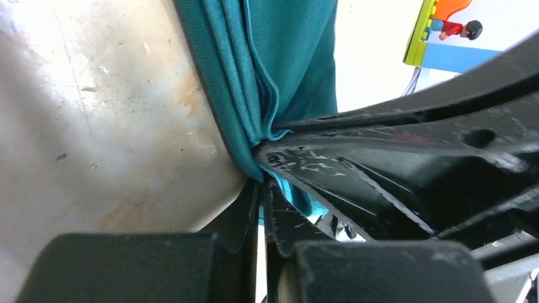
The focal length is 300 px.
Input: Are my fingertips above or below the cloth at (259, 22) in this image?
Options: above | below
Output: below
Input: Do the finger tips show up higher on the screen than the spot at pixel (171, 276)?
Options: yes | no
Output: yes
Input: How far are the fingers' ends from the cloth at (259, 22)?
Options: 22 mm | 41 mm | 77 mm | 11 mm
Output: 77 mm
